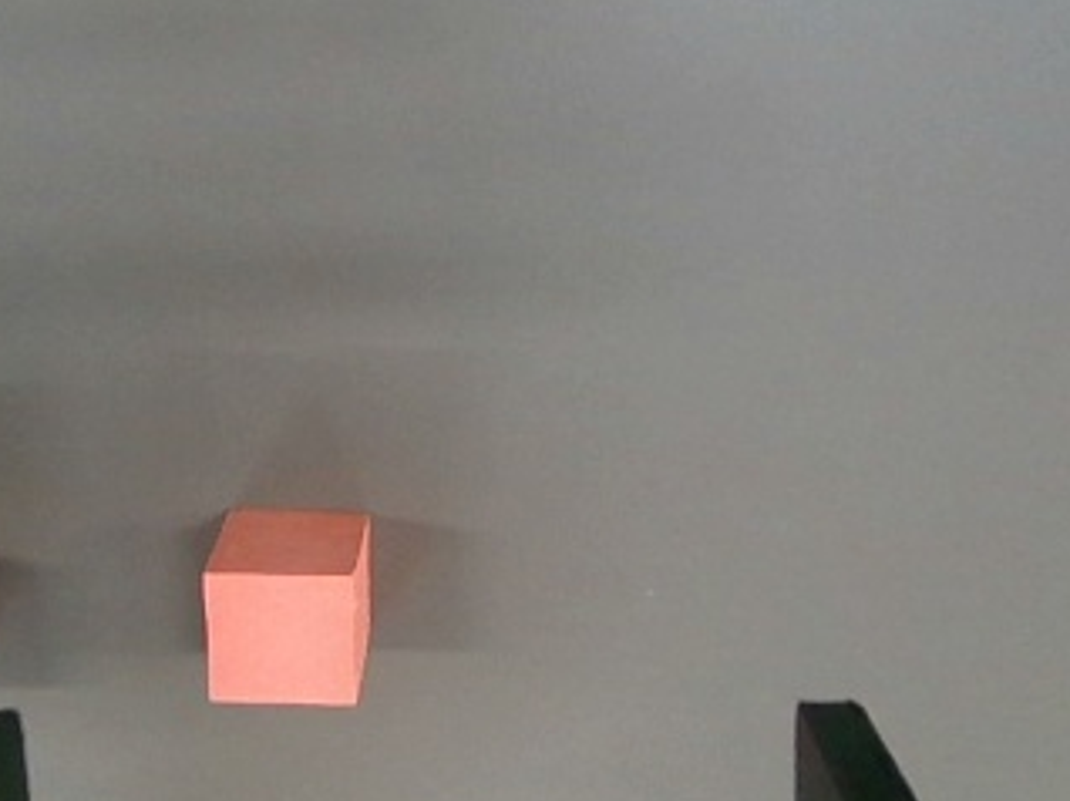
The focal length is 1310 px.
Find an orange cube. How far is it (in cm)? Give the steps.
Position in the image: (284, 583)
Opposite edges: (286, 509), (286, 701)
Apparent span = 701 - 509 = 192 px
Actual span ≈ 8.0 cm
Distance = focal length * actual span / apparent span = 1310 * 8.0 / 192 = 54.6 cm
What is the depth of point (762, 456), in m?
0.572
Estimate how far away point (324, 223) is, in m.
0.545
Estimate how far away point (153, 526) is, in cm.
58.3
